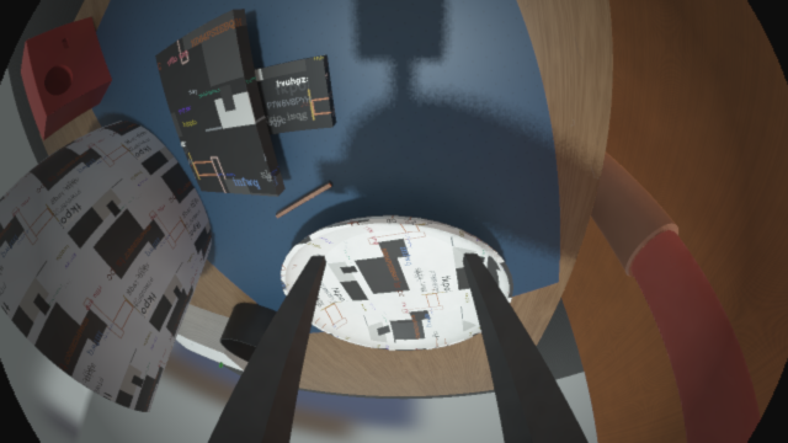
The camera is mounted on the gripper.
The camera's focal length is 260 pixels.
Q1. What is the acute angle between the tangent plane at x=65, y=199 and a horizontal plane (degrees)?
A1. 86

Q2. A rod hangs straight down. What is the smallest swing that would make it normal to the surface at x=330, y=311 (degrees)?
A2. 34

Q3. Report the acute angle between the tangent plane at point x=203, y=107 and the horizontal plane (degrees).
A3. 9

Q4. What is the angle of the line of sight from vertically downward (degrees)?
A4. 40

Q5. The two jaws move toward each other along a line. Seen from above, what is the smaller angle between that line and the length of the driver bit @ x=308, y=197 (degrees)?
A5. 30

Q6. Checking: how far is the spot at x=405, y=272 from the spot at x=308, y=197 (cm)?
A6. 12

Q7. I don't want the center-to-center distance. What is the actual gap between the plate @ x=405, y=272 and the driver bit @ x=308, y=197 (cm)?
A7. 3

